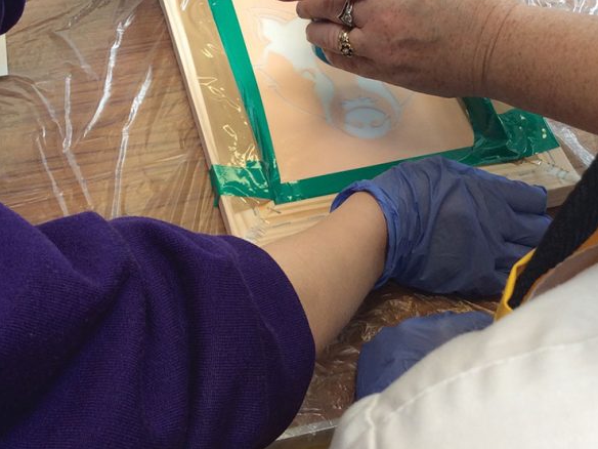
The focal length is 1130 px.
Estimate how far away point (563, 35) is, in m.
0.801
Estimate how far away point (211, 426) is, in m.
0.667
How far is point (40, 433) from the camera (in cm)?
60.7
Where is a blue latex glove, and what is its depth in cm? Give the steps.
Position in the image: (454, 226)
Edges: (332, 206), (540, 238)
Size in the image = √((540 − 332)² + (238 − 206)²) = 210 px
Real size ≈ 15.1 cm
Depth = focal length × real size ÷ size in the image = 1130 × 15.1 ÷ 210 = 81.3 cm
